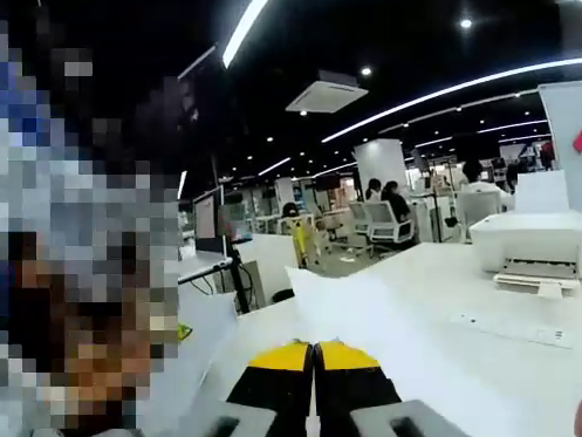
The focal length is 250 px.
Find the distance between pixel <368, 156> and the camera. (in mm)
~5235 millimeters.
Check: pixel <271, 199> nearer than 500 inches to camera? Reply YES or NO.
YES.
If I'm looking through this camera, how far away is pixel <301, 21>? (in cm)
~189 centimeters.
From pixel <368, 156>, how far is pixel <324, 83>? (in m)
~2.77 meters.
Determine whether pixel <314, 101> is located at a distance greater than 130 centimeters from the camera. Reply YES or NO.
YES.
